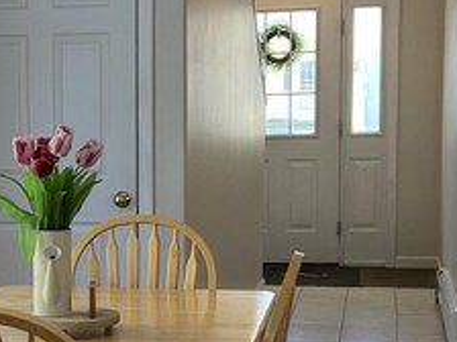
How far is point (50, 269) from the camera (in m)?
3.154
